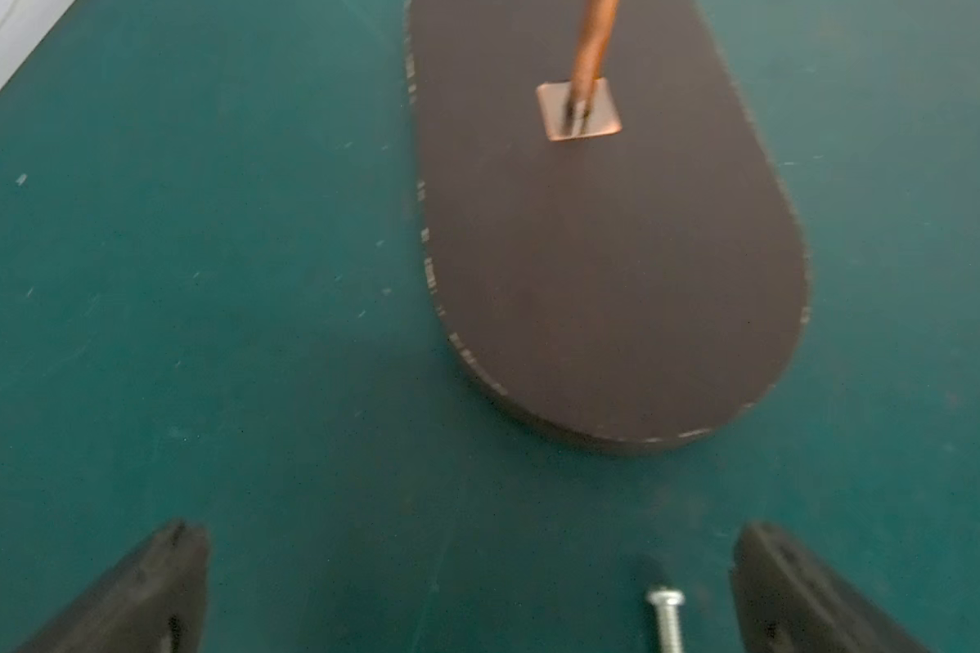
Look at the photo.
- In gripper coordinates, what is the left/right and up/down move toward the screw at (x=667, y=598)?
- right 5.0 cm, then down 5.0 cm
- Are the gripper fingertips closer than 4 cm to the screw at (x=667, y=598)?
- no
